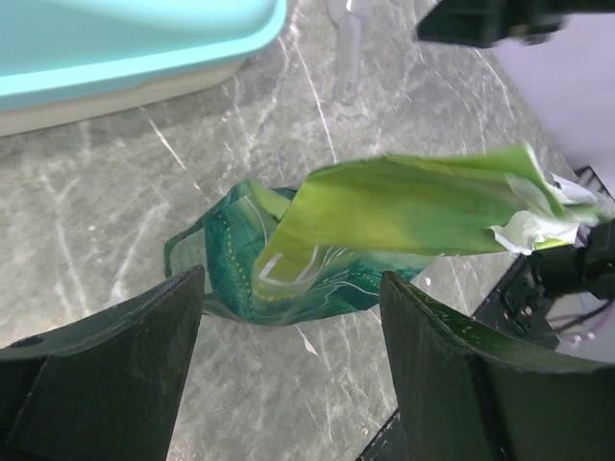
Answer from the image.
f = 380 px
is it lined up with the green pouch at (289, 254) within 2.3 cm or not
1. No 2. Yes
2. Yes
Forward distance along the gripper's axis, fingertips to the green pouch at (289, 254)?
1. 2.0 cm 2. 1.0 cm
1. 2.0 cm
